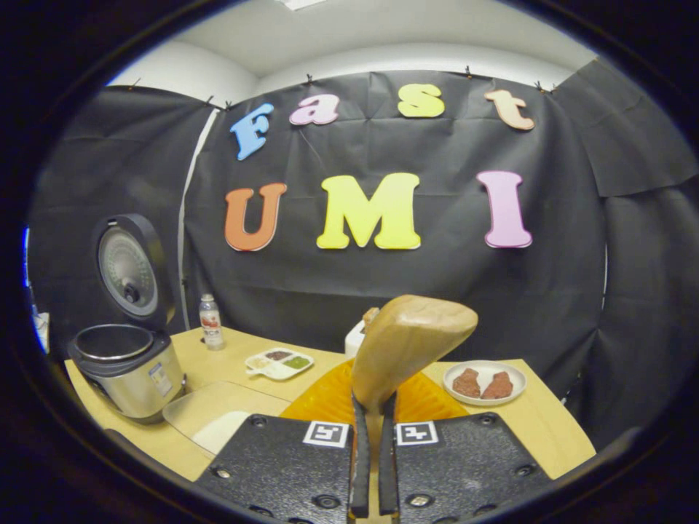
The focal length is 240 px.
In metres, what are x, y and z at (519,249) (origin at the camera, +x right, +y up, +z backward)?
(0.541, 0.047, -0.609)

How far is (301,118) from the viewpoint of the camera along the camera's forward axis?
911mm

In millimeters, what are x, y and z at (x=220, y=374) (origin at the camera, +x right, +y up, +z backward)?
(-342, -324, -475)

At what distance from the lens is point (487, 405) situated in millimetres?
326

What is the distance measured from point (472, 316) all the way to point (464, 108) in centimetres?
109.8

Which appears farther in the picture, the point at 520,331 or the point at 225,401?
the point at 520,331

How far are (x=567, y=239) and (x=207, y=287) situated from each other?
1.53 m

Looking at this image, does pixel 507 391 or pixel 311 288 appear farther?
pixel 311 288

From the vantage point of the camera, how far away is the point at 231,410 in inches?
13.09

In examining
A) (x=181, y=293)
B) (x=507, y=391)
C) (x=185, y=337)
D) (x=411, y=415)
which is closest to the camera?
(x=411, y=415)

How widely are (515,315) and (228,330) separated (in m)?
1.05

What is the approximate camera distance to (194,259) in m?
1.01

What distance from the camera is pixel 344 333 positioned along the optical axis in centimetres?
77.4

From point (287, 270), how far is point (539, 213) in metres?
0.94

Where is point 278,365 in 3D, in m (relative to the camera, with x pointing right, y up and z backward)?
(-0.198, -0.314, -0.557)

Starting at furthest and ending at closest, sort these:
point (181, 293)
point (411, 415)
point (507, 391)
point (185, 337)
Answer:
point (181, 293) → point (185, 337) → point (507, 391) → point (411, 415)

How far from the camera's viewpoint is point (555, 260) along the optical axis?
55.7 centimetres

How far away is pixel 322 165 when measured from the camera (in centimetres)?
86.1

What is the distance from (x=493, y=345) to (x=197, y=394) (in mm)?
861

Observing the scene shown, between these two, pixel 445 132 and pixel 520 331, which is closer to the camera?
pixel 520 331

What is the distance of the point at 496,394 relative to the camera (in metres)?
0.34

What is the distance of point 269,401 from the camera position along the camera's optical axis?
0.39 meters

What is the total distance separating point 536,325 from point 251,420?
2.781ft
